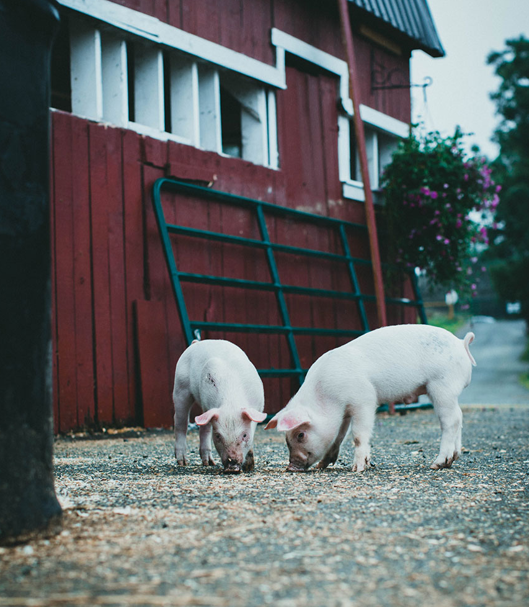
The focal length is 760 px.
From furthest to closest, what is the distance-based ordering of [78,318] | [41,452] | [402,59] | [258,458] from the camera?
[402,59] > [78,318] > [258,458] > [41,452]

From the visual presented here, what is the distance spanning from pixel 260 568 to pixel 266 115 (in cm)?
692

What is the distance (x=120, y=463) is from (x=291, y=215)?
14.9ft

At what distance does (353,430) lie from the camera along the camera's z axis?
4.13 metres

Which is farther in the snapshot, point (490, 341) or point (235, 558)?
point (490, 341)

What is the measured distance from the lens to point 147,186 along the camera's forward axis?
6812 mm

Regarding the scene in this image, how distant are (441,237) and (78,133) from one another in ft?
16.1

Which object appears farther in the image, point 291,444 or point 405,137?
point 405,137

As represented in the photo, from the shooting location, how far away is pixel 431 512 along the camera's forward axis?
9.23 ft

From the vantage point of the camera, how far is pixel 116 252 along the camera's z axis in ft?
21.3

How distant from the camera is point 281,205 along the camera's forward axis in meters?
8.33

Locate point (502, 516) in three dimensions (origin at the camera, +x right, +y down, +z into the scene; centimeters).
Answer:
(87, 78, 276)

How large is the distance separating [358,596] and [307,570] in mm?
244

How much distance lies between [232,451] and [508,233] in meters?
22.4

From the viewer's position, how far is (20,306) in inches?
94.3

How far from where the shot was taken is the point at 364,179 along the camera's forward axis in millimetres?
9119

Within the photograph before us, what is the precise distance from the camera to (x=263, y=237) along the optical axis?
776 cm

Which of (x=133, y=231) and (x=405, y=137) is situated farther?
(x=405, y=137)

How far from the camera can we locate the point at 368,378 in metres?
4.15

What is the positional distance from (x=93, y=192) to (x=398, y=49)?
6.26 metres

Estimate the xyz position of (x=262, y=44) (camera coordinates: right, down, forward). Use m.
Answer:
(-0.02, -2.82, 8.23)

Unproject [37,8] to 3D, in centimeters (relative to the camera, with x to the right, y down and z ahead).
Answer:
(-75, -97, 249)

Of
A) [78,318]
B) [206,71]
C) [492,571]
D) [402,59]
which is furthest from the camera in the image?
[402,59]
